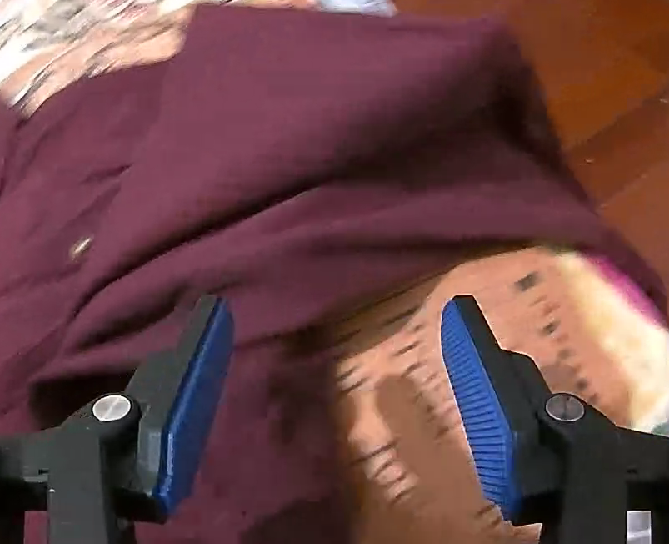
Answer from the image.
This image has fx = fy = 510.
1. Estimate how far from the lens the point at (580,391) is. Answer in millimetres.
168 millimetres
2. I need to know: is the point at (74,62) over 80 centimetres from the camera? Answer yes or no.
No
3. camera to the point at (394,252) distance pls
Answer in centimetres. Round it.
19 centimetres
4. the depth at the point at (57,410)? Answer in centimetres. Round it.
18 centimetres
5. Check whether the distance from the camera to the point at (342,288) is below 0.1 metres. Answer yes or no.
No
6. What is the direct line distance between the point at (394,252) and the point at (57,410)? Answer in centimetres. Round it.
15 centimetres
